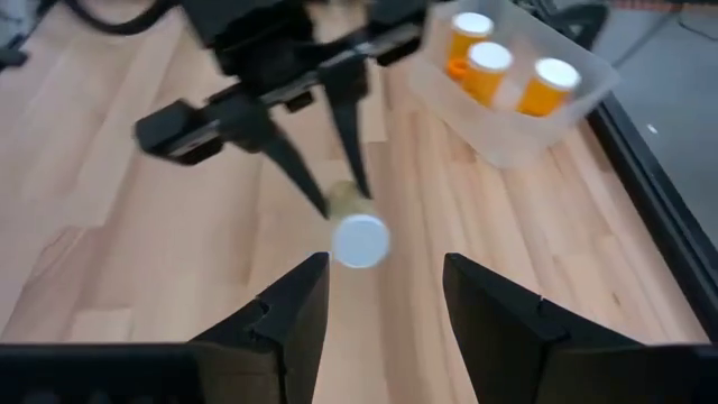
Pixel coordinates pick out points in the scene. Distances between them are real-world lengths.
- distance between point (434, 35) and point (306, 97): 28.7 centimetres
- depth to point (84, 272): 30.9 centimetres
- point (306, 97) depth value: 24.2 centimetres
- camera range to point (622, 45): 210.4 centimetres
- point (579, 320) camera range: 6.7 centimetres
